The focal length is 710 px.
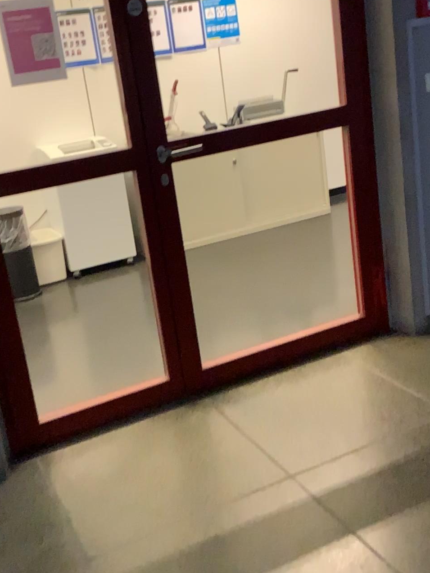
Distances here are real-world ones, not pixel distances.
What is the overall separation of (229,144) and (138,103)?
529mm

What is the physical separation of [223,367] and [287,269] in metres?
1.67

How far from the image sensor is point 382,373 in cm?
311

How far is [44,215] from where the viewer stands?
15.9ft

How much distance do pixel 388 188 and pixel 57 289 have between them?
2.54 metres

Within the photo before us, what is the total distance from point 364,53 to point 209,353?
1.53m

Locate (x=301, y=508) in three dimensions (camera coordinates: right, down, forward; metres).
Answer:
(0.27, 0.69, 2.31)

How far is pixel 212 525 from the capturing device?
7.54 feet

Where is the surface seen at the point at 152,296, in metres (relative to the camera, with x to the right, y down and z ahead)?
(-0.26, 0.04, 2.90)

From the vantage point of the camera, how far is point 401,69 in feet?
10.0

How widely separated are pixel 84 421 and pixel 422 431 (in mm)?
1301

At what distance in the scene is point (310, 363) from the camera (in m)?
3.28

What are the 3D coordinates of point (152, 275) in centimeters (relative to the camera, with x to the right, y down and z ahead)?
(-25, -4, 288)

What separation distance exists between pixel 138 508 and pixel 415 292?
67.1 inches

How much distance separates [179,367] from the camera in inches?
119

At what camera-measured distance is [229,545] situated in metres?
2.19

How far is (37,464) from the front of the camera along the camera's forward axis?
2.75m

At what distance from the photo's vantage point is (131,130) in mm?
2749
